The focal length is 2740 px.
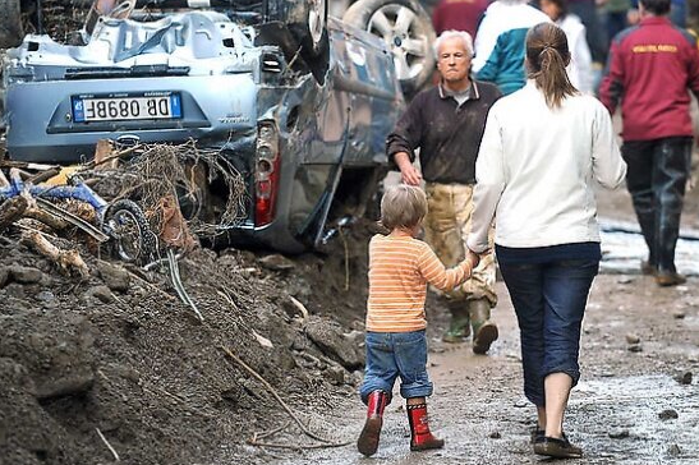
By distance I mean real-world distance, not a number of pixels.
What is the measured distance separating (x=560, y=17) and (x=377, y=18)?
2720 millimetres

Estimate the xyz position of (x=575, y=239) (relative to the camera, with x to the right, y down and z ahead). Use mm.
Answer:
(953, 30, 11538)

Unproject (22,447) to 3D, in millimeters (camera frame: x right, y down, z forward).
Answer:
(-1168, 769, 9818)

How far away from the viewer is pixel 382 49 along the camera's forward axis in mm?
19834

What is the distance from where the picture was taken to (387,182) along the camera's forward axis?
25.8m

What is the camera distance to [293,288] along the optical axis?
16221 mm

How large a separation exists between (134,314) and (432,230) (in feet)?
14.6

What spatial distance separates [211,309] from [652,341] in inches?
155

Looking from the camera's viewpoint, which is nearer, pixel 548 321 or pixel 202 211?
pixel 548 321

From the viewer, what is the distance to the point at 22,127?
15.6 metres

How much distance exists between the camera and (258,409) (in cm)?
1271

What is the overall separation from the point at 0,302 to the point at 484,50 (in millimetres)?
8400

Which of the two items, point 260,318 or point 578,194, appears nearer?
point 578,194

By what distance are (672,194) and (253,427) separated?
313 inches

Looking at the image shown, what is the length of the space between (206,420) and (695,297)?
7.88 meters

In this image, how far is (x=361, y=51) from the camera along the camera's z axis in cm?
1863

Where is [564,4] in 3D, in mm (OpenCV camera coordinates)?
(1859, -1975, 23700)

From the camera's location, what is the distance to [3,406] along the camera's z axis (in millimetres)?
9991

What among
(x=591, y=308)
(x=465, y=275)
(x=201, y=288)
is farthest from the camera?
(x=591, y=308)

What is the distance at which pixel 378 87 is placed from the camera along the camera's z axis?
19.0 m

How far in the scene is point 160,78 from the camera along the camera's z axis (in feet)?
50.5

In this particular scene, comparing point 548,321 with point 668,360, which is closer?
point 548,321

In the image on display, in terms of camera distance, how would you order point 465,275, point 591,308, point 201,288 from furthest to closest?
point 591,308
point 201,288
point 465,275
